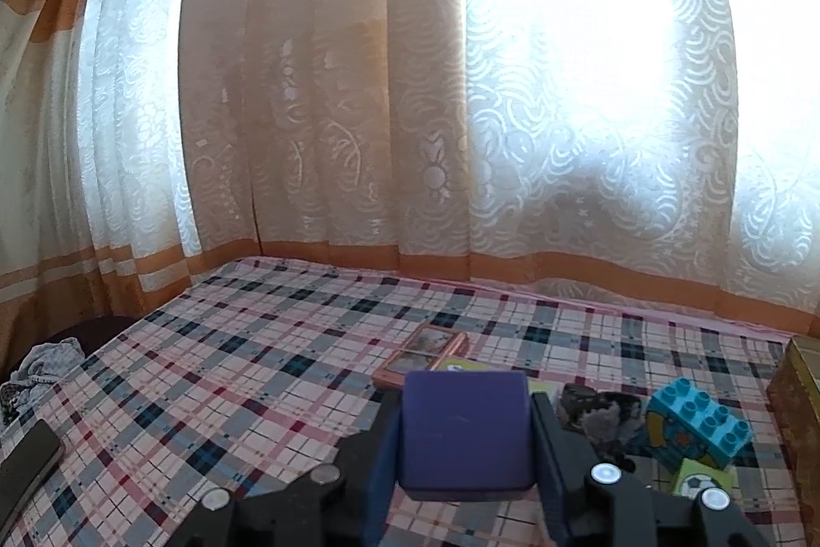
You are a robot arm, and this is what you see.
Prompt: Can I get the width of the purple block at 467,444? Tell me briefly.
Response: The real width of the purple block at 467,444 is roughly 0.037 m.

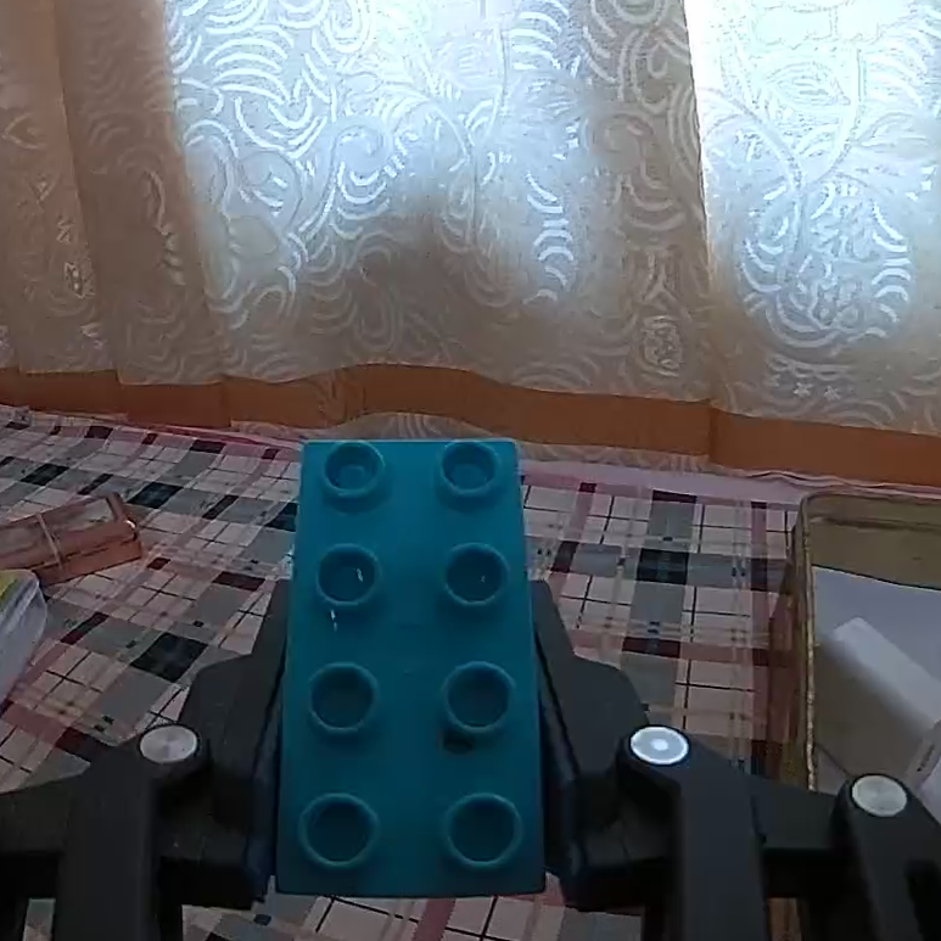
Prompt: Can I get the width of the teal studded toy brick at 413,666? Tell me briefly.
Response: The real width of the teal studded toy brick at 413,666 is roughly 0.031 m.

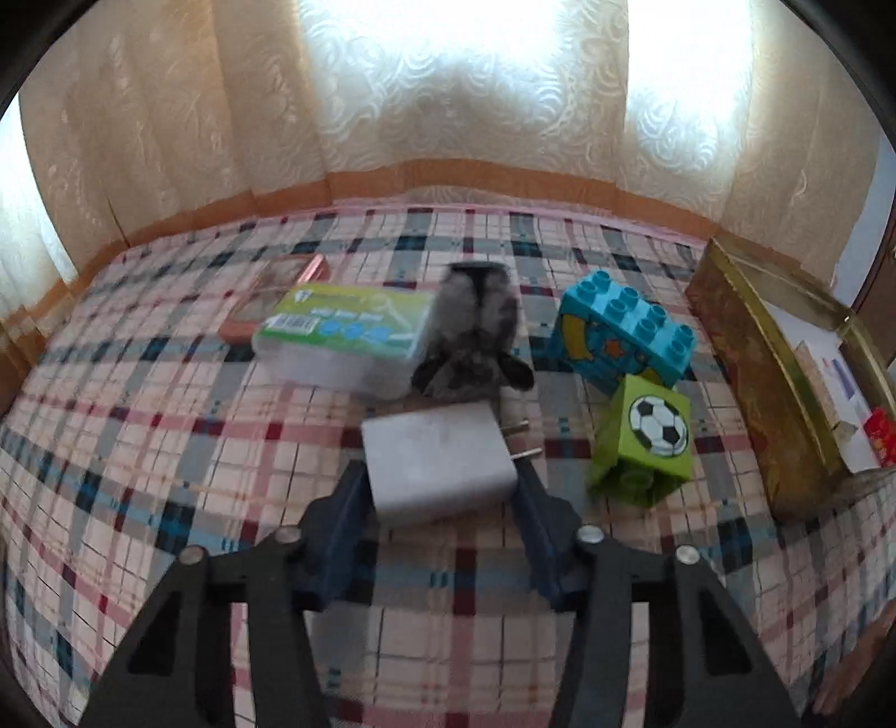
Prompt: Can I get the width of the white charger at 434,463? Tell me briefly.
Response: The real width of the white charger at 434,463 is roughly 0.045 m.

